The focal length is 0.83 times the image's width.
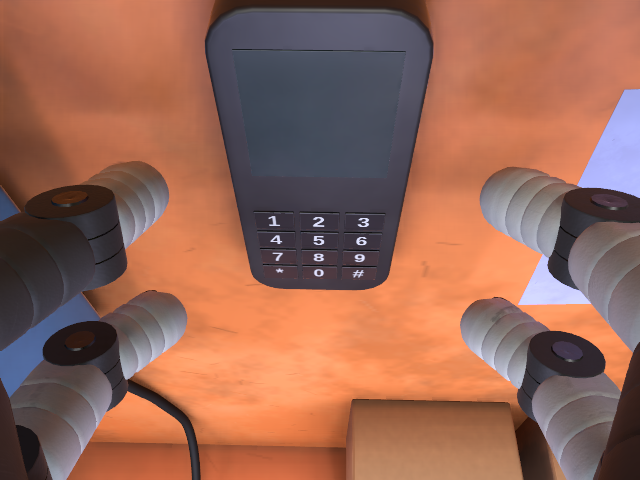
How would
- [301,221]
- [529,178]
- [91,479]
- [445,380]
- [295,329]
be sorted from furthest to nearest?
[91,479], [445,380], [295,329], [301,221], [529,178]

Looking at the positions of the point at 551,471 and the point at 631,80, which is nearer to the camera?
the point at 631,80

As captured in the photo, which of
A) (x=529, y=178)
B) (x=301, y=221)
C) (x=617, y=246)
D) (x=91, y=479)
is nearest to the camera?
(x=617, y=246)

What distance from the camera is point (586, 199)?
0.343 ft

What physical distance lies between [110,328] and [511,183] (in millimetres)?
98

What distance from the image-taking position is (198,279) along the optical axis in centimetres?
20.8

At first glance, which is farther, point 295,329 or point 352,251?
point 295,329

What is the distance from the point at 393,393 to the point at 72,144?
23.0 centimetres

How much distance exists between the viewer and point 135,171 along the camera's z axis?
0.390ft

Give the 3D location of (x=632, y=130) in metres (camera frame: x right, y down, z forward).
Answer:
(0.081, -0.029, 0.139)

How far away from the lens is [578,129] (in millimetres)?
139

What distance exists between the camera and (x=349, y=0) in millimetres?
101

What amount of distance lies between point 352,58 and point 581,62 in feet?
0.182

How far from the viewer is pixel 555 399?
0.111 metres

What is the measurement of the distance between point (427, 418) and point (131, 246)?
207mm

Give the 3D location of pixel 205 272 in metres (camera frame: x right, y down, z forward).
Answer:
(-0.044, 0.012, 0.203)

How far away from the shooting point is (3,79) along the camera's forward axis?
0.130 metres

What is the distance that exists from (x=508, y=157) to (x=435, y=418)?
0.209m

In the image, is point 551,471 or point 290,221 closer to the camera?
point 290,221

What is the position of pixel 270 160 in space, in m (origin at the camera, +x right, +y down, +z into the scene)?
(-0.012, -0.020, 0.133)

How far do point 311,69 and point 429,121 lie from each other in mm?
41

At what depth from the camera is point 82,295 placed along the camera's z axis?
0.674ft

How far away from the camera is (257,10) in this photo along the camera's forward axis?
3.96 inches
